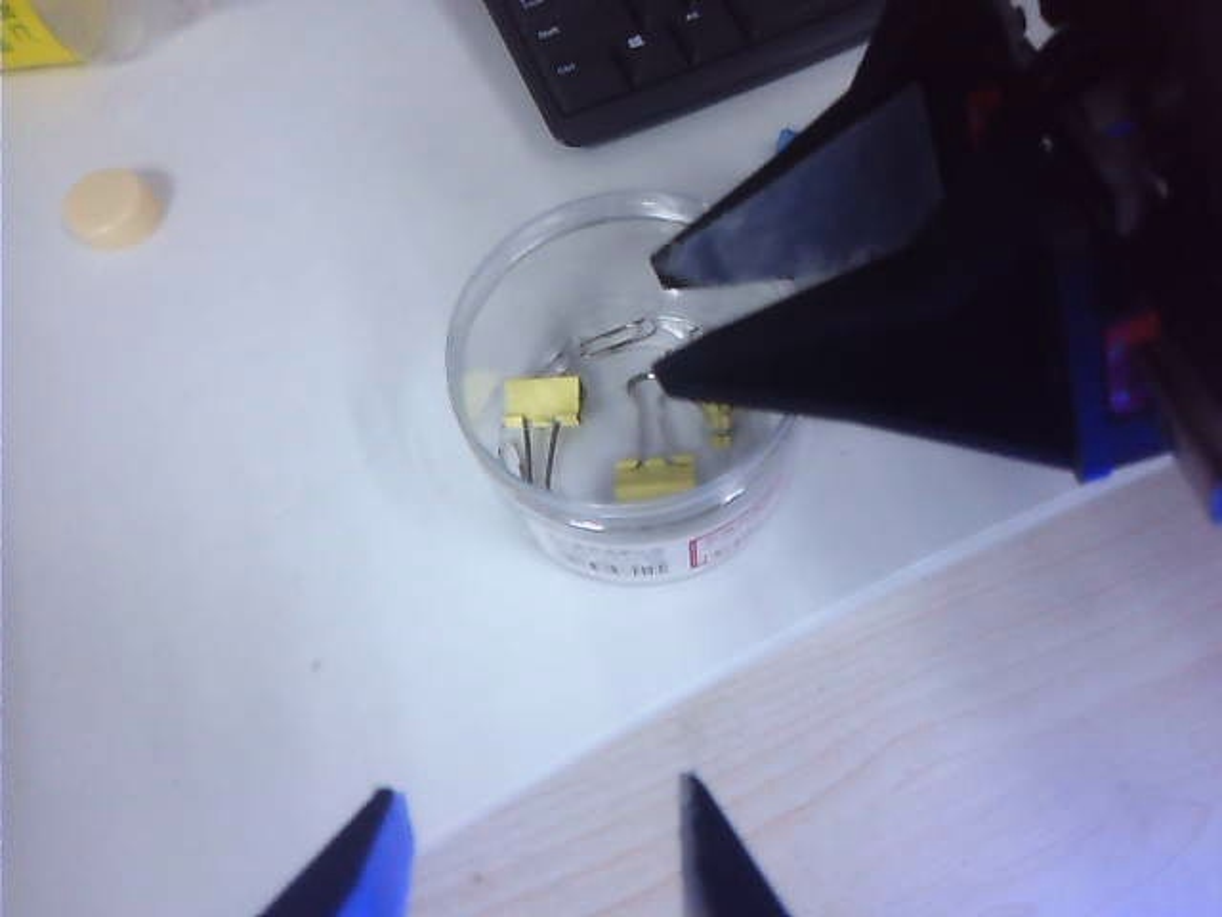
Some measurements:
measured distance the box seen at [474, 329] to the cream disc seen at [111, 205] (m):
0.19
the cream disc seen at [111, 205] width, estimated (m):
0.03
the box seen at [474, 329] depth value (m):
0.24
